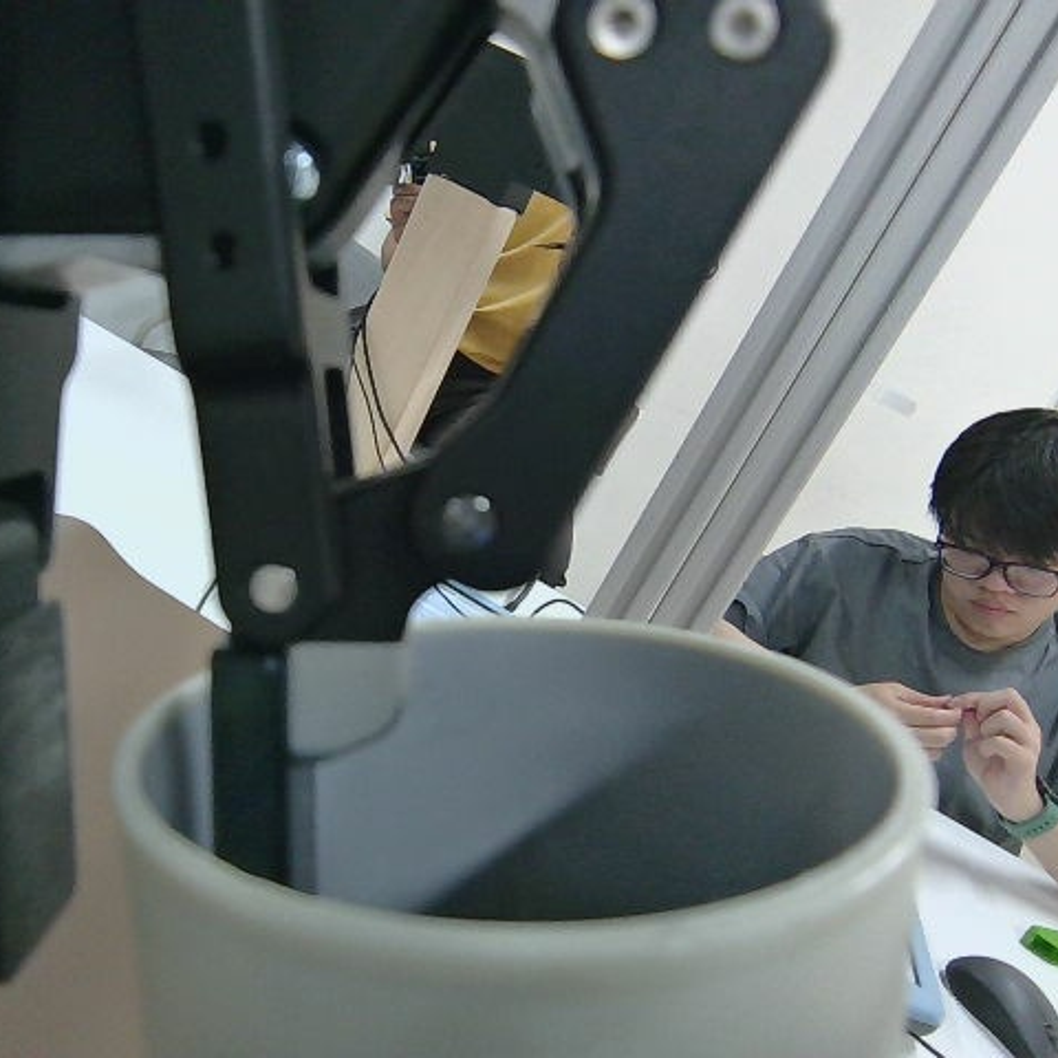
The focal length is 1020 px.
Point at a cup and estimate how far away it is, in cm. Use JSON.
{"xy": [600, 838], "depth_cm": 14.4}
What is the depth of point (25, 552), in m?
0.12
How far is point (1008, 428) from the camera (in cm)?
118.9
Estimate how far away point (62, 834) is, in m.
0.13
